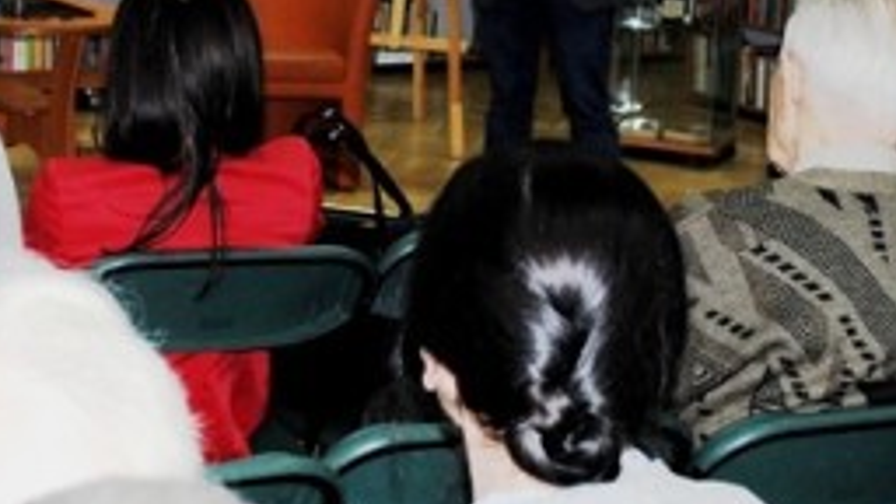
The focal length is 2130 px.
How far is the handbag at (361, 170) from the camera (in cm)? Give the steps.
Edge pixels: (300, 120), (393, 249)
True span ≈ 28.5 cm
Span in pixels = √((393 - 300)² + (249 - 120)²) = 159 px
Depth = focal length · true span / span in pixels = 2130 · 28.5 / 159 = 381.8 cm
